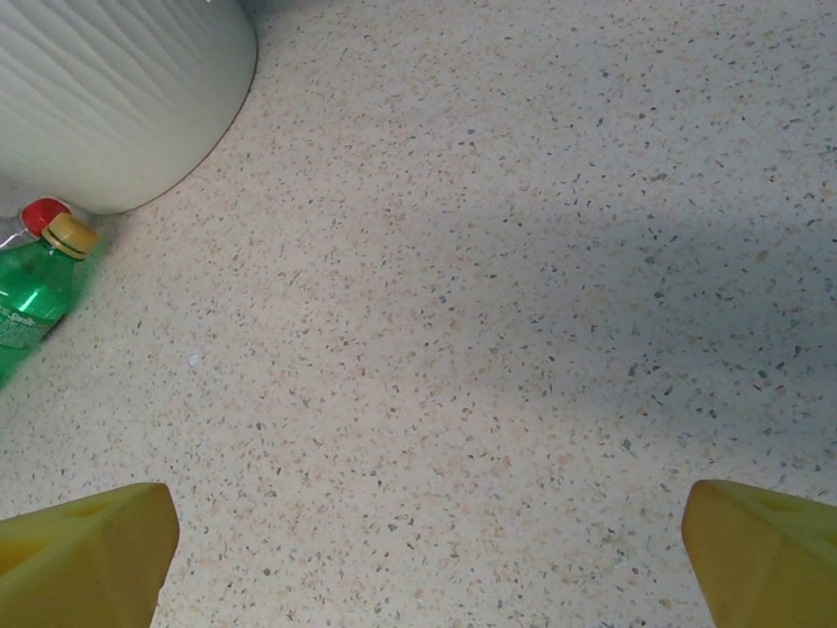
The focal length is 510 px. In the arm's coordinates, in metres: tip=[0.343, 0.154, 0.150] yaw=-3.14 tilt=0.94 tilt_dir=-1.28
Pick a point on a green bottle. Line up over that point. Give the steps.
Green bottle: at (35, 271)
Spot straight below the gripper: (548, 531)
Offset right in the picture ≈ -0.330 m
Offset up in the picture ≈ 0.171 m
Picture right, in the arm's axes = (cos(yaw), sin(yaw)) = (cos(-3.14), sin(-3.14)) = (-1.000, -0.002)
Picture up, in the arm's axes = (-sin(yaw), cos(yaw)) = (0.002, -1.000)
Move = offset right × picture right + offset up × picture up = -0.330 × (-1.000, -0.002) + 0.171 × (0.002, -1.000) = (0.330, -0.170) m
Goal = tip + move = (0.343, 0.154) + (0.330, -0.170) = (0.673, -0.016) m
Distance to move = √(0.330² + (-0.170)²) = 0.371 m
Lined up before moving (within 0.02 m)? 0.371 ≥ 0.02, so no
